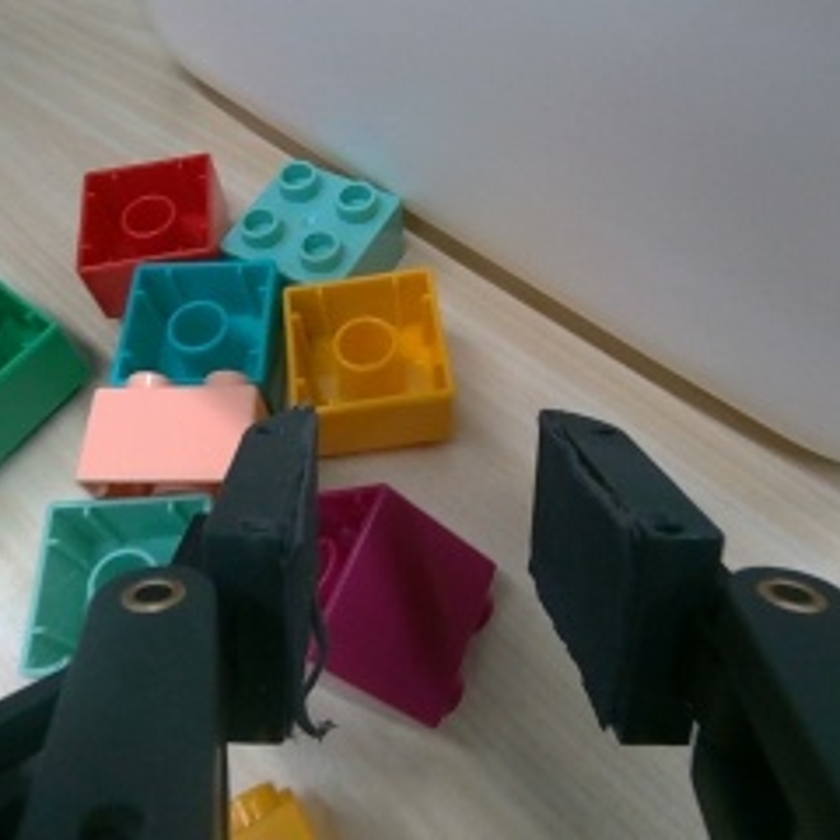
In pixel coordinates with the origin at the top-left and y increasing downward, which has the smaller y value: the red block at pixel (155,218) or the pink block at pixel (166,428)?
=> the red block
Looking at this photo's reflection in a mirror, which side of the picture is the pink block at pixel (166,428) on, left or right?
=> right
Seen by the camera, which item is not farther right, the magenta block at pixel (407,579) or the red block at pixel (155,218)?
=> the red block
To stretch a string straight from the camera to one object, which needs the longer string, the magenta block at pixel (407,579) or the red block at pixel (155,218)?
=> the red block
Which way would you flick the yellow-orange block at pixel (365,341), left or right from the camera's view, to widen its gap to the pink block at pixel (166,428)?
=> right
If the red block at pixel (155,218) were picked up and set down right beside the magenta block at pixel (407,579), would it have moved mostly away from the camera or toward the camera?
=> toward the camera
